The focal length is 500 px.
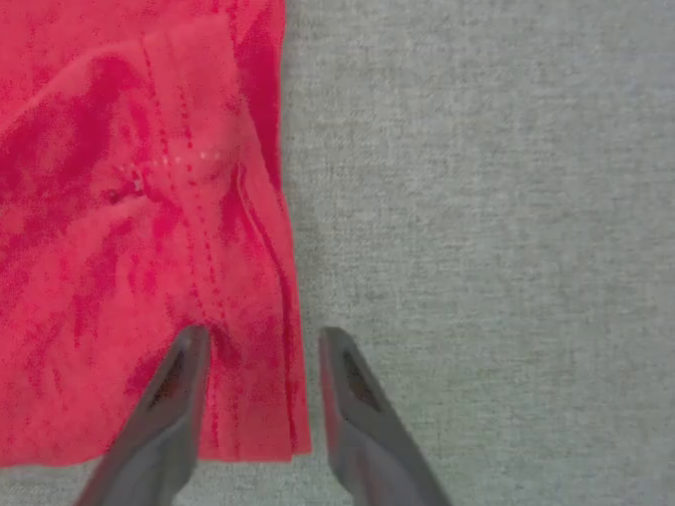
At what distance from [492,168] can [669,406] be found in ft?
0.236

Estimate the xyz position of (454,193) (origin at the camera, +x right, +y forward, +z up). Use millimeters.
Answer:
(27, 125, 13)

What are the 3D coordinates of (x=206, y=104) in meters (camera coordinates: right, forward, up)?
(-0.028, 0.108, 0.032)

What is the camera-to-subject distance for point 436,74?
12.8 cm

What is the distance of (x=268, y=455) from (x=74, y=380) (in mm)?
50

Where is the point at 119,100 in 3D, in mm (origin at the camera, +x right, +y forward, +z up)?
(-48, 108, 34)

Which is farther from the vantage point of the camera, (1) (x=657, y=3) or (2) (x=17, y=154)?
(1) (x=657, y=3)

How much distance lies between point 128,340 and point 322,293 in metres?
0.047

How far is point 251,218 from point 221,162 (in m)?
0.014

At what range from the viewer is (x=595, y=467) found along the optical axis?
123mm

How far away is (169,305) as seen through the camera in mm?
110

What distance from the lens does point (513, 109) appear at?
129 millimetres

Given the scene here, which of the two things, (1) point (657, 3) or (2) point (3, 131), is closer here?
(2) point (3, 131)

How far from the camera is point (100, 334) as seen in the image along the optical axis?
109 mm

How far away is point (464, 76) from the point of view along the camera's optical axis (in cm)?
12.9

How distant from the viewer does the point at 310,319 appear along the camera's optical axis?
116mm

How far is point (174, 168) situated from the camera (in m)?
0.108

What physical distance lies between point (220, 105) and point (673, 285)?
115 millimetres

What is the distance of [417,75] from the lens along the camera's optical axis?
0.127 metres

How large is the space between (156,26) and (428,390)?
105 millimetres
